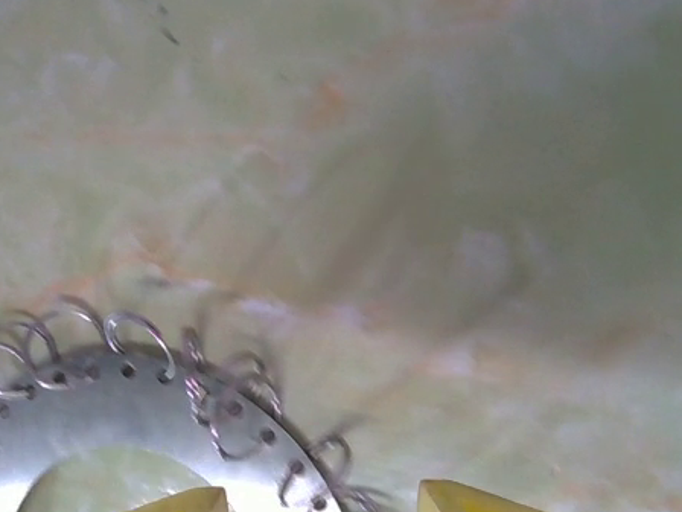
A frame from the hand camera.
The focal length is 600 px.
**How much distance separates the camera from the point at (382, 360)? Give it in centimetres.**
About 15.5 cm.

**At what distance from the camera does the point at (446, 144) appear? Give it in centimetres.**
The camera is 15.1 cm from the point at (446, 144).

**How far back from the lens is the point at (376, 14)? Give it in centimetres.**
15.4 cm from the camera.

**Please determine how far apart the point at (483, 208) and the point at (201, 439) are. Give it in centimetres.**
Straight line: 10.0 cm.

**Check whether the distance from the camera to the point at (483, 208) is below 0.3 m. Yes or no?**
Yes

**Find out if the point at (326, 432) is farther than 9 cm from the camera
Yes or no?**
Yes

